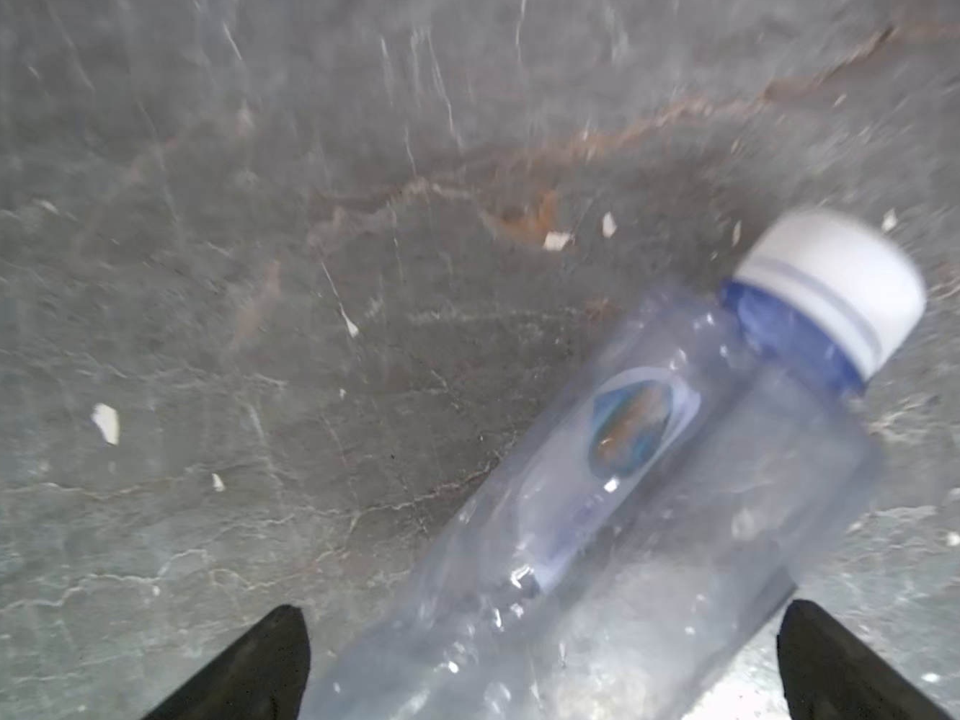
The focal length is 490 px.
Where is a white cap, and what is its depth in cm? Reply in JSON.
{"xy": [822, 262], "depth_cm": 9.1}
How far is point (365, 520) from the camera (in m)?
0.130
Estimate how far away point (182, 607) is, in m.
0.132
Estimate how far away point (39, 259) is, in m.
0.133
